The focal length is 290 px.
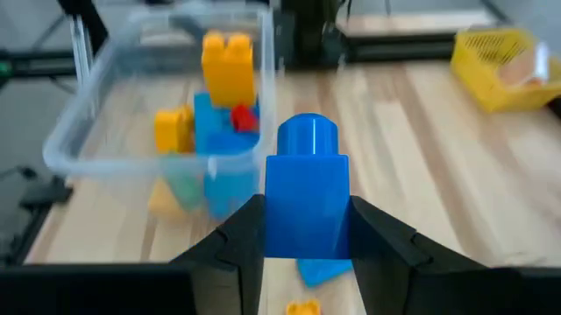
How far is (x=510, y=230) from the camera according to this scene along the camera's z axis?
0.329 meters

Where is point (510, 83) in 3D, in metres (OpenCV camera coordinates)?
(0.348, -0.114, 0.427)

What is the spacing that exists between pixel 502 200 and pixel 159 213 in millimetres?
425

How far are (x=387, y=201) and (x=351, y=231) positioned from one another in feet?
0.935

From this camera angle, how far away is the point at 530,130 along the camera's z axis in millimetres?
419

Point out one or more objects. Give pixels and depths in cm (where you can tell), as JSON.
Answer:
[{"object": "clear plastic tray", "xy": [97, 131]}, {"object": "small blue plastic building block", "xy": [306, 194], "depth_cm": 10.1}]

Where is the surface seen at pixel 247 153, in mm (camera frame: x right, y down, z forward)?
(-29, -5, 251)

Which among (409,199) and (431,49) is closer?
(409,199)

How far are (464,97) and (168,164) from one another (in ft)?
1.544

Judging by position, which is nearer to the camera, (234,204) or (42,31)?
(234,204)

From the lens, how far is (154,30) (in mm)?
389

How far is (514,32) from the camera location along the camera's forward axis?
486 millimetres

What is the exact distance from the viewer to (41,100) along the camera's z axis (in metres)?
1.749

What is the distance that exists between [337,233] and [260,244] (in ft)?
0.093

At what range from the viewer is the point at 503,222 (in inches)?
13.19

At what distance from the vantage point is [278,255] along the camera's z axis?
9.7 centimetres

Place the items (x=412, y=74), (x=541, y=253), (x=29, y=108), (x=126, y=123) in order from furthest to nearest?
(x=29, y=108), (x=412, y=74), (x=126, y=123), (x=541, y=253)

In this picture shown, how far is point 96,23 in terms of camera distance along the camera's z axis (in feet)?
1.475
